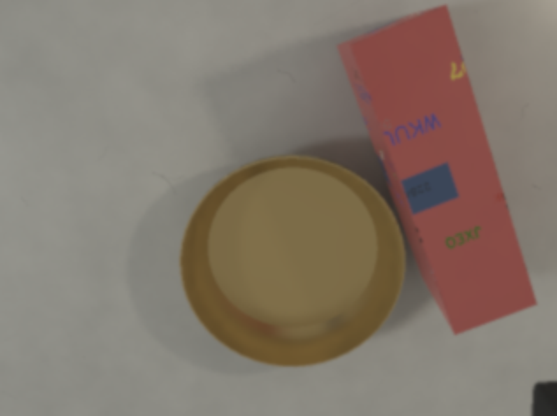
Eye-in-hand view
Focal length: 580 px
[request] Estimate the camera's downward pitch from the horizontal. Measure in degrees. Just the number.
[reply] 75
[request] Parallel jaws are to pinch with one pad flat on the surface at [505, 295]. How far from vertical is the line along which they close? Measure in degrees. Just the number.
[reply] 0
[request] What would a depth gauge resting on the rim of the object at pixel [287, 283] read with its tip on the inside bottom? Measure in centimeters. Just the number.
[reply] 3.2
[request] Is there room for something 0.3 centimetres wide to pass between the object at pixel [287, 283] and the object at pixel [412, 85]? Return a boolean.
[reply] true
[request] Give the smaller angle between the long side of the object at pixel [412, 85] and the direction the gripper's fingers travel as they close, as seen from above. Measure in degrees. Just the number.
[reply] 70
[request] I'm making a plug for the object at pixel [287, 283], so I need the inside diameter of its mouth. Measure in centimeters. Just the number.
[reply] 13.5
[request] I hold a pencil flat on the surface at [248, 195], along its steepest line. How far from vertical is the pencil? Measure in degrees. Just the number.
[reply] 90
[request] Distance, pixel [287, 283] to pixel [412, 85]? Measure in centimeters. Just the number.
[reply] 16.7
